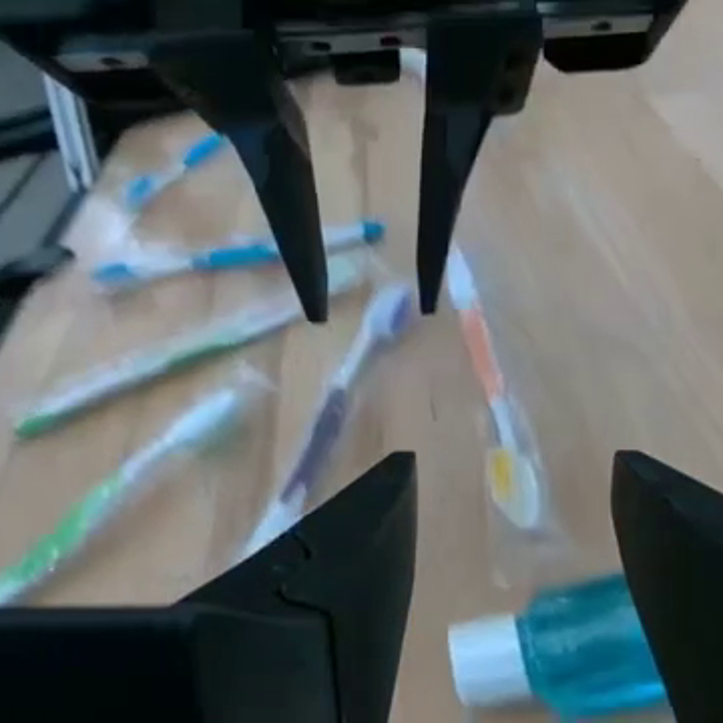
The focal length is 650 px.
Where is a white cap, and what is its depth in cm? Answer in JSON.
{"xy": [491, 675], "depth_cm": 17.4}
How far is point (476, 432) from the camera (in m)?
0.257
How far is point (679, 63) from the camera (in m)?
0.451
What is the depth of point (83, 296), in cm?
40.1
